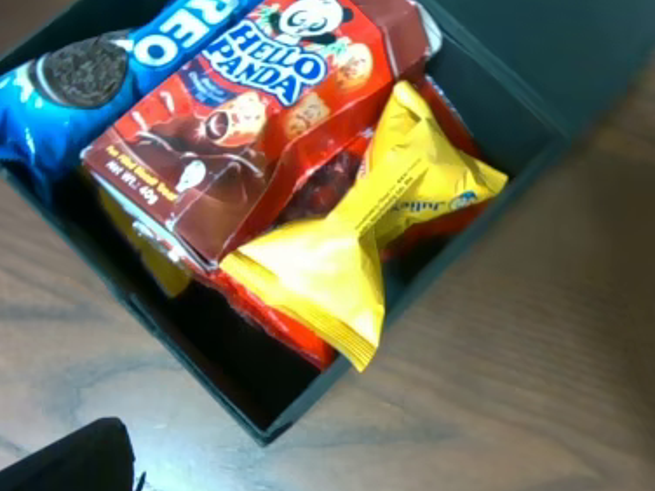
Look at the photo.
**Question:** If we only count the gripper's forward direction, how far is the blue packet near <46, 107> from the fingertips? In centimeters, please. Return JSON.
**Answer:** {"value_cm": 15.2}

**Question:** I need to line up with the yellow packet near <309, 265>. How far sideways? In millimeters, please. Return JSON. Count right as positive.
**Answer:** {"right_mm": -33}

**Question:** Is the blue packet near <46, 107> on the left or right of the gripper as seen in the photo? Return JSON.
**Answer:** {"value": "left"}

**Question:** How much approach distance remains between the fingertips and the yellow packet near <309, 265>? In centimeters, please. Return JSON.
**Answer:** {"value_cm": 11.3}

